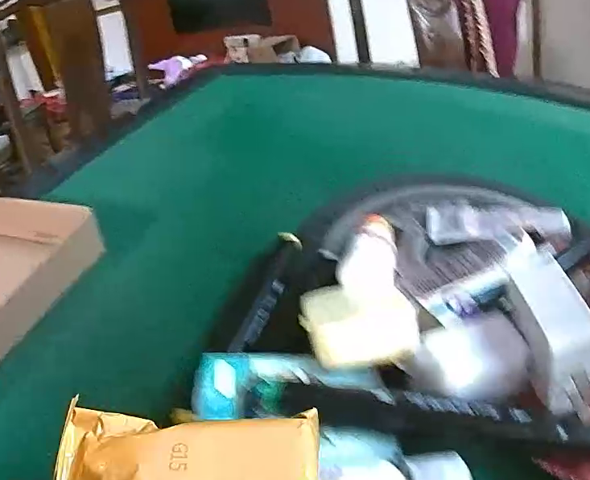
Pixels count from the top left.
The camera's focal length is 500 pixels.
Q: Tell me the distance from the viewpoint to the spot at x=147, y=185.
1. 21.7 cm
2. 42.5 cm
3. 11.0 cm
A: 2
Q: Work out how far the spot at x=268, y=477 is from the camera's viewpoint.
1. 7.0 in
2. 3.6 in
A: 2
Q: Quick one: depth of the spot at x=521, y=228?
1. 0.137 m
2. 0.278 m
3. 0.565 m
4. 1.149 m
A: 2
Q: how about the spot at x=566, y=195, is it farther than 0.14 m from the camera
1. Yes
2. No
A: 1
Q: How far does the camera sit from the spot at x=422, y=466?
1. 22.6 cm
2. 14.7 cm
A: 2
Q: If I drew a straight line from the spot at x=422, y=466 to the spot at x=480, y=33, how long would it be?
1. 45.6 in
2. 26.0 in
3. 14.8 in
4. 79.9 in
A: 1
